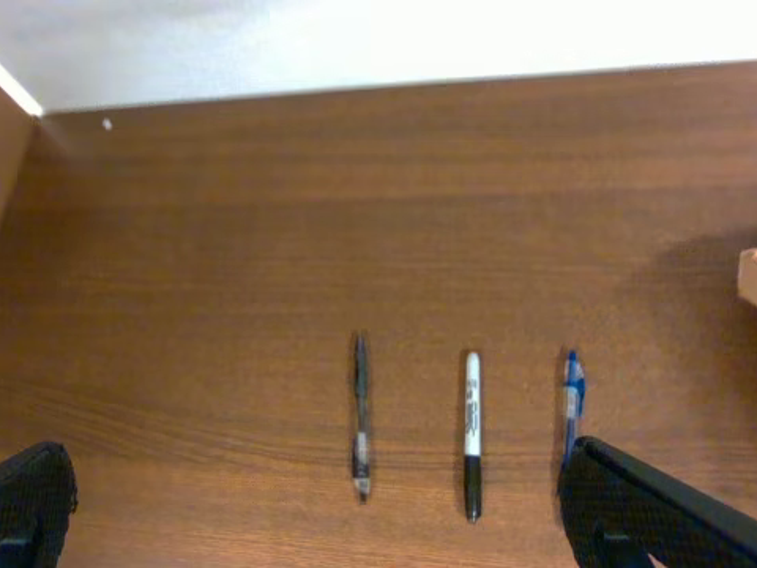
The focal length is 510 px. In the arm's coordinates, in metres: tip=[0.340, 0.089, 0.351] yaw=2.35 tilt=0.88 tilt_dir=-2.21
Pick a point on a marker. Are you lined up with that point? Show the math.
Marker: at (472, 417)
Where the gripper would land if lowered straight down: (398, 500)
Gap right in the image ≈ 0.064 m
Gap up in the image ≈ 0.065 m
Image right, in the arm's axes = (cos(yaw), sin(yaw)) = (cos(2.35), sin(2.35)) = (-0.703, 0.711)
Image up, in the arm's axes = (-sin(yaw), cos(yaw)) = (-0.711, -0.703)
Move = gap right * image right + gap up * image up = 0.064 * (-0.703, 0.711) + 0.065 * (-0.711, -0.703) = (-0.091, 0.000) m
New position = tip + move = (0.340, 0.089) + (-0.091, 0.000) = (0.249, 0.089) m
Distance to move = sqrt((-0.091)^2 + 0.000^2) = 0.091 m
Lined up (within 0.02 m)? 0.091 >= 0.02, so no
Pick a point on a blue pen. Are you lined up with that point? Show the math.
Blue pen: at (574, 385)
Where the gripper would land if lowered straight down: (398, 500)
Gap right in the image ≈ 0.150 m
Gap up in the image ≈ 0.089 m
Image right, in the arm's axes = (cos(yaw), sin(yaw)) = (cos(2.35), sin(2.35)) = (-0.703, 0.711)
Image up, in the arm's axes = (-sin(yaw), cos(yaw)) = (-0.711, -0.703)
Move = gap right * image right + gap up * image up = 0.150 * (-0.703, 0.711) + 0.089 * (-0.711, -0.703) = (-0.169, 0.044) m
New position = tip + move = (0.340, 0.089) + (-0.169, 0.044) = (0.171, 0.133) m
Distance to move = sqrt((-0.169)^2 + 0.044^2) = 0.175 m
Lined up (within 0.02 m)? 0.175 >= 0.02, so no
